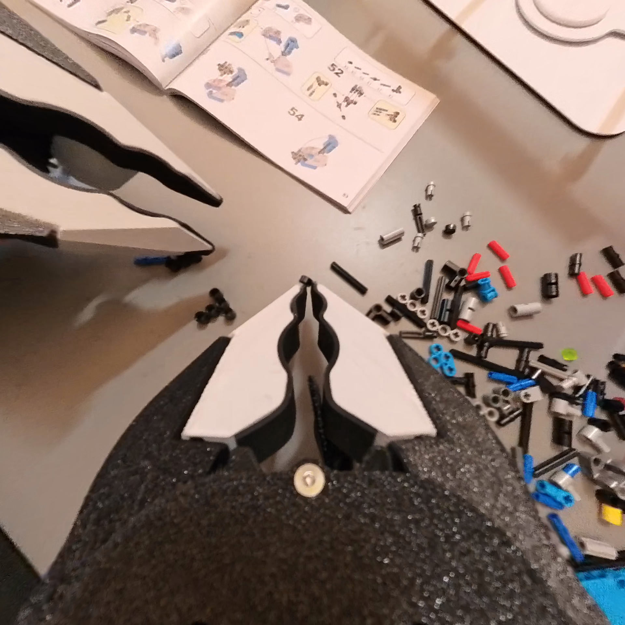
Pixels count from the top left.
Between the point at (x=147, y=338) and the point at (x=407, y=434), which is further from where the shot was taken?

the point at (x=147, y=338)

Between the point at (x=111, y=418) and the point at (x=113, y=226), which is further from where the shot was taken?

the point at (x=111, y=418)

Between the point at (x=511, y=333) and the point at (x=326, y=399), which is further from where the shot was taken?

the point at (x=511, y=333)

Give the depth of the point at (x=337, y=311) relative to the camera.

4.3 inches

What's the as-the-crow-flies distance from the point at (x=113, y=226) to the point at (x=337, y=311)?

4.0 inches

